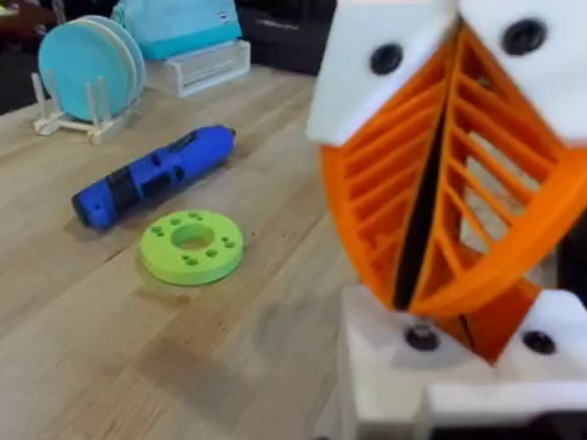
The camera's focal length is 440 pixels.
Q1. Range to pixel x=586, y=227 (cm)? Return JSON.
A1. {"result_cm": 39.7}

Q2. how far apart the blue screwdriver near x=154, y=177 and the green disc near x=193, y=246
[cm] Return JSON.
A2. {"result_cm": 9.2}

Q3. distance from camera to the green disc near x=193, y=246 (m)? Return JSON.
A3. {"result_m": 0.421}

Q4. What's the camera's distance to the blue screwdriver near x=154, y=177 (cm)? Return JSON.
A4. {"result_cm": 46.2}

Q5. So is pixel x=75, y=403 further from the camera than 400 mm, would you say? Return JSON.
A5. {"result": false}

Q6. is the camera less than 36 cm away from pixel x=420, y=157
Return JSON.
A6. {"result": true}

